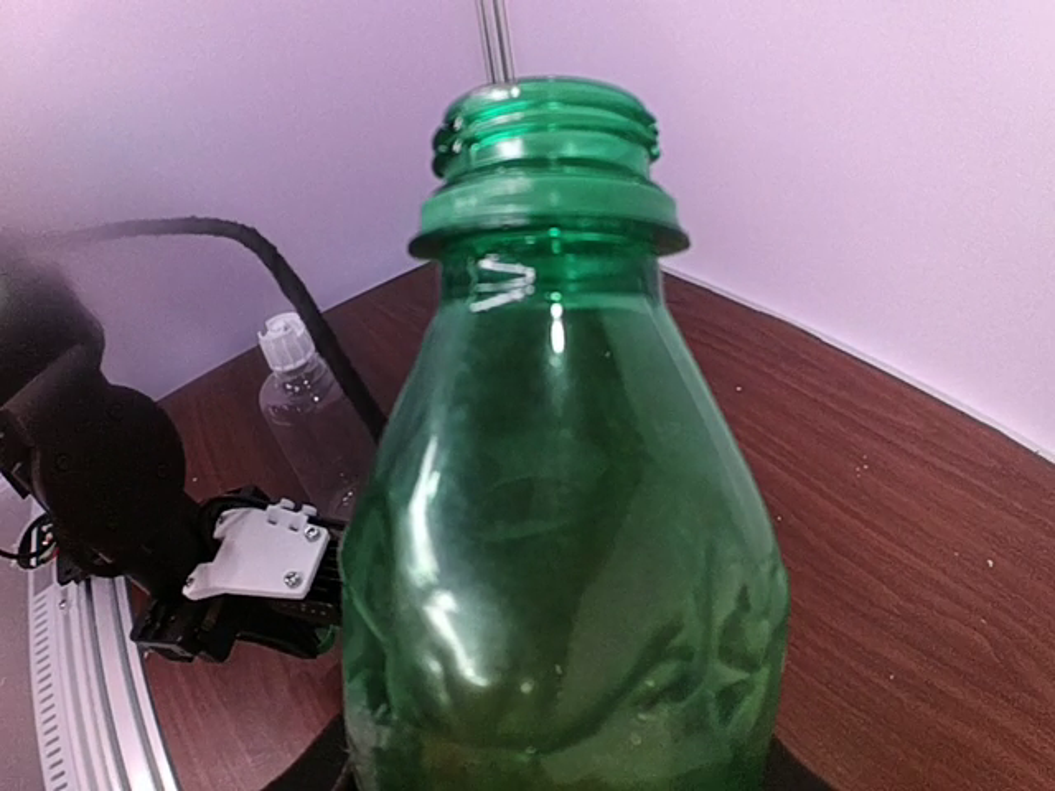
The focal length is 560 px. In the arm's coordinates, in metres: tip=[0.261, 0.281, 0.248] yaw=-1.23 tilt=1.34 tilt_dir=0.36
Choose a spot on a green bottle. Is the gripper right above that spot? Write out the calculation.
Green bottle: at (566, 584)
Spot straight below the gripper: (544, 691)
Offset right in the image ≈ 0.008 m
Offset up in the image ≈ -0.011 m, ignoring height (the point only appears above the landing spot because of the viewpoint)
Image right, in the arm's axes = (cos(yaw), sin(yaw)) = (cos(-1.23), sin(-1.23)) = (0.334, -0.942)
Image up, in the arm's axes = (-sin(yaw), cos(yaw)) = (0.942, 0.334)
Move = offset right × image right + offset up × image up = 0.008 × (0.334, -0.942) + (-0.011) × (0.942, 0.334) = (-0.008, -0.011) m
Goal = tip + move = (0.261, 0.281) + (-0.008, -0.011) = (0.253, 0.270) m
Distance to move = √((-0.008)² + (-0.011)²) = 0.014 m
Lined up (within 0.02 m)? 0.014 < 0.02, so yes
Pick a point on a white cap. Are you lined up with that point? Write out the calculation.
White cap: at (287, 346)
Spot straight below the gripper: (544, 691)
Offset right in the image ≈ -0.163 m
Offset up in the image ≈ 0.237 m
Image right, in the arm's axes = (cos(yaw), sin(yaw)) = (cos(-1.23), sin(-1.23)) = (0.334, -0.942)
Image up, in the arm's axes = (-sin(yaw), cos(yaw)) = (0.942, 0.334)
Move = offset right × image right + offset up × image up = -0.163 × (0.334, -0.942) + 0.237 × (0.942, 0.334) = (0.169, 0.233) m
Goal = tip + move = (0.261, 0.281) + (0.169, 0.233) = (0.430, 0.514) m
Distance to move = √(0.169² + 0.233²) = 0.288 m
Lined up (within 0.02 m)? 0.288 ≥ 0.02, so no
